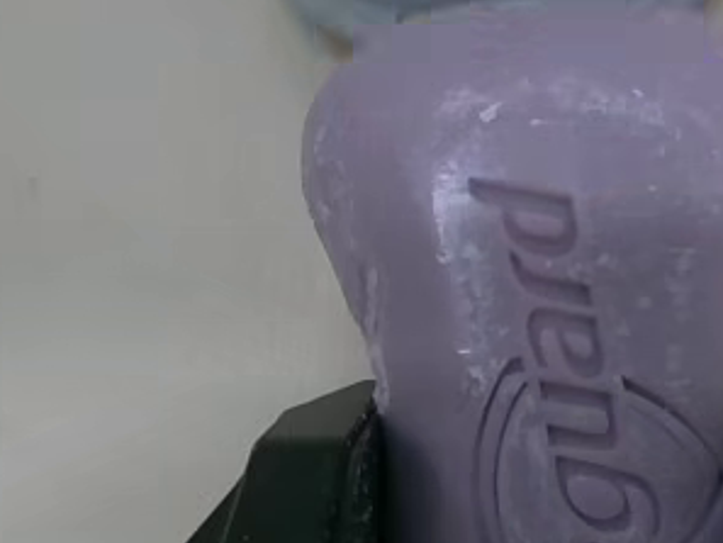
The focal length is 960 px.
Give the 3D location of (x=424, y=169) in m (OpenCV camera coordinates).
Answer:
(0.005, -0.009, 0.081)

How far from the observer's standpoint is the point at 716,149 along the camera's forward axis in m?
0.079

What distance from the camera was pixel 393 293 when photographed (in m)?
0.083

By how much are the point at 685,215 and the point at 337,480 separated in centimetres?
3.6

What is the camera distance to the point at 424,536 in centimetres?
8.3

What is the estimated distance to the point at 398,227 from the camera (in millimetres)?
82

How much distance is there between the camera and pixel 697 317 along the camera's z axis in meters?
0.078

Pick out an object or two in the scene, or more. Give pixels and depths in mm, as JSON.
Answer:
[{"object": "purple soap bar", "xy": [553, 315], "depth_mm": 78}]

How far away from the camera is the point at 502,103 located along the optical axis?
0.082 meters

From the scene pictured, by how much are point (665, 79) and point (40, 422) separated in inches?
3.07

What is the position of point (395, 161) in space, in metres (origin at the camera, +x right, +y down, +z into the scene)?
(0.003, -0.009, 0.083)

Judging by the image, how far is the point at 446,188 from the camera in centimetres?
8.0

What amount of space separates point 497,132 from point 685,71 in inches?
0.71

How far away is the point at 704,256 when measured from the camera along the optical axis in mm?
78
